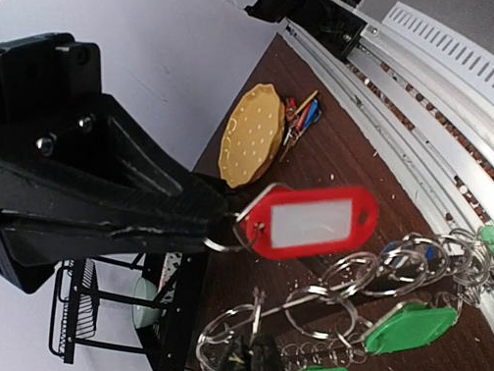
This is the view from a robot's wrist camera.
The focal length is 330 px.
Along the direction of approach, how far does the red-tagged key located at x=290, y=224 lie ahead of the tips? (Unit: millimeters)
It's 25 millimeters.

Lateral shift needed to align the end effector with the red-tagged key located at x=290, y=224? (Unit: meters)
0.012 meters to the right to line up with the red-tagged key located at x=290, y=224.

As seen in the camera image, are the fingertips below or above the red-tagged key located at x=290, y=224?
In the camera image, the fingertips are below the red-tagged key located at x=290, y=224.

